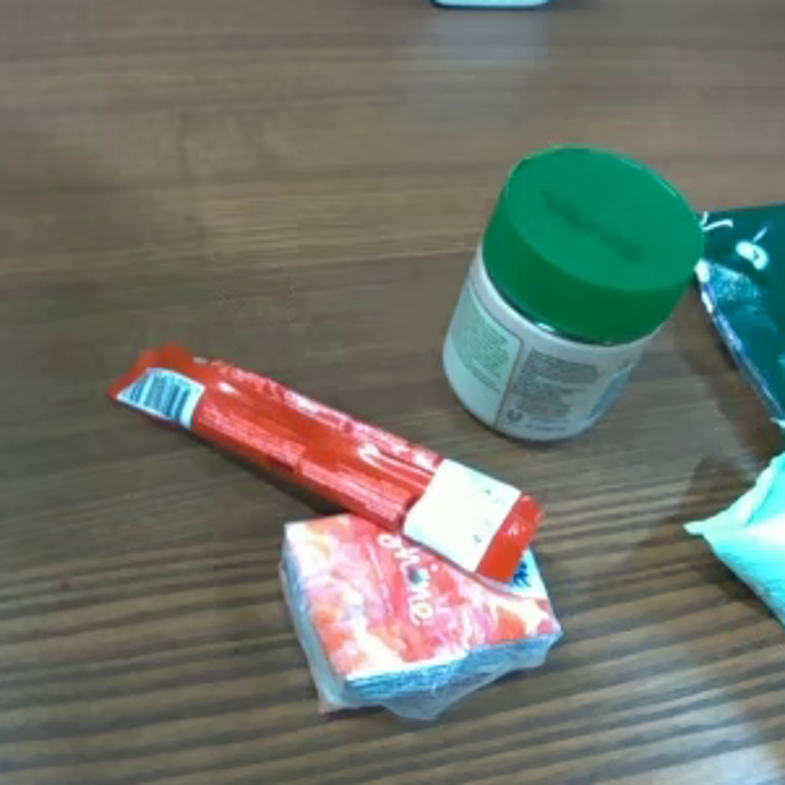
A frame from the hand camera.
Q: If this photo were rotated a full 360 degrees, would the green-lidded jar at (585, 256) end up to the right or left of the red-and-white packet at (418, 491)?
A: right
Q: In a Ken Burns effect going from the green-lidded jar to the red-and-white packet at (418, 491), does the view drift right or left?
A: left
